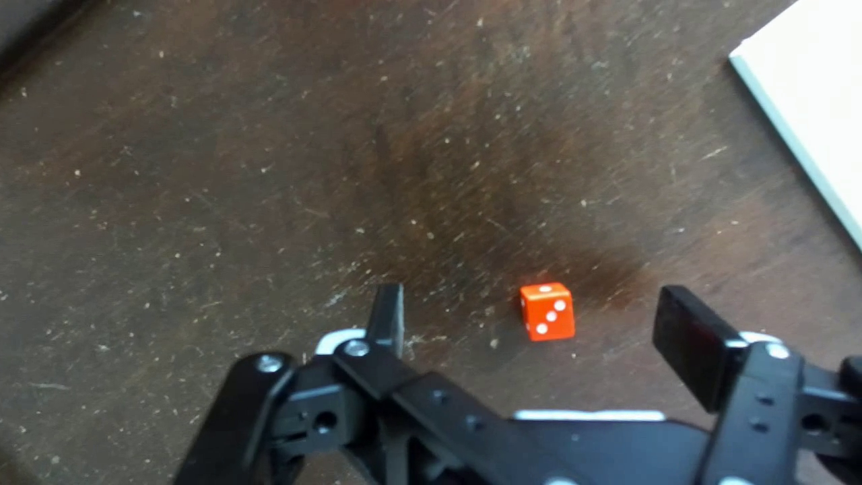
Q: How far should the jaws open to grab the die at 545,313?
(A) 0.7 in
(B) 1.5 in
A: A
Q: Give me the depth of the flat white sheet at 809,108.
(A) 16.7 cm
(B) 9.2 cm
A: A
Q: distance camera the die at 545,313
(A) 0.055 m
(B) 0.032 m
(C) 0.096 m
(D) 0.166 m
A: D
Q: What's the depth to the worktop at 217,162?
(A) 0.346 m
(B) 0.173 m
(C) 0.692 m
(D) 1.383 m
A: B
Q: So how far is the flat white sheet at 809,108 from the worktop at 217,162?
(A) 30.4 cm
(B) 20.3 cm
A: B
